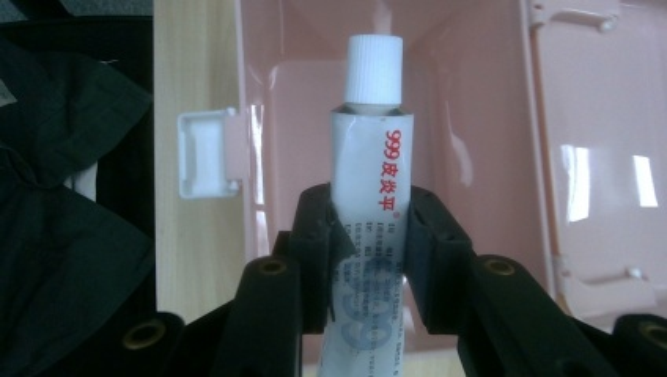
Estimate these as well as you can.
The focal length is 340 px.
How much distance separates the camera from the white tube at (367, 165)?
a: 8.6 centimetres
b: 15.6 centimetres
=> a
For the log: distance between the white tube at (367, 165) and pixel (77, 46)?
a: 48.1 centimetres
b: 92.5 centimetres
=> a
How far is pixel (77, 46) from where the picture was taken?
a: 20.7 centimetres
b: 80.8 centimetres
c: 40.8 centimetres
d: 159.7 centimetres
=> c
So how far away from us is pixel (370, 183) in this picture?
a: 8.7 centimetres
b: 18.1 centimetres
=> a
